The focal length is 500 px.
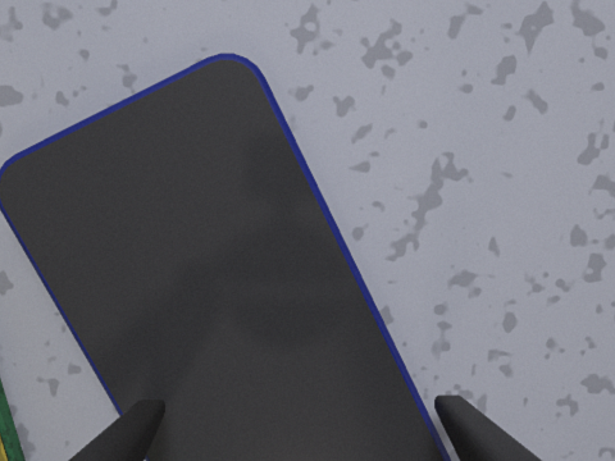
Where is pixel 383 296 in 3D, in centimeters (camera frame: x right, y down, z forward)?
(2.2, 1.9, 14.1)

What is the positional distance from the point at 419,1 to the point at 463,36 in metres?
0.015

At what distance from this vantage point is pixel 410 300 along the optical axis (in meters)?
0.142

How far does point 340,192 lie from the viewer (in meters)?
0.137

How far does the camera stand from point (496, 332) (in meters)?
0.144

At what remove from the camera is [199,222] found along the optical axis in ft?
0.420

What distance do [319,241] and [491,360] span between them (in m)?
0.063

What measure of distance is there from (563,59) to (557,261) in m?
0.056

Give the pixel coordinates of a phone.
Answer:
(214, 277)

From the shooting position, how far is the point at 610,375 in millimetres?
147

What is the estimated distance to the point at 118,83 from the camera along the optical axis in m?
0.131

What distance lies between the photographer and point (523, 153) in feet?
0.452

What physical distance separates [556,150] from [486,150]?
0.020 meters

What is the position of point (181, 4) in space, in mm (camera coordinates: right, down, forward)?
(-33, -59, 129)

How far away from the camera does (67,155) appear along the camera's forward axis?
124mm
